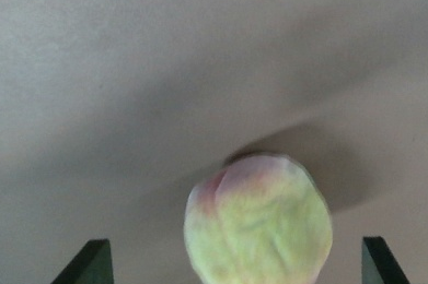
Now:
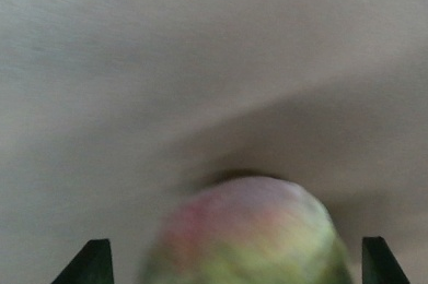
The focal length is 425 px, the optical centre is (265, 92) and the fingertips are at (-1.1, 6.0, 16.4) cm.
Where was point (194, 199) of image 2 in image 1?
[214, 173]
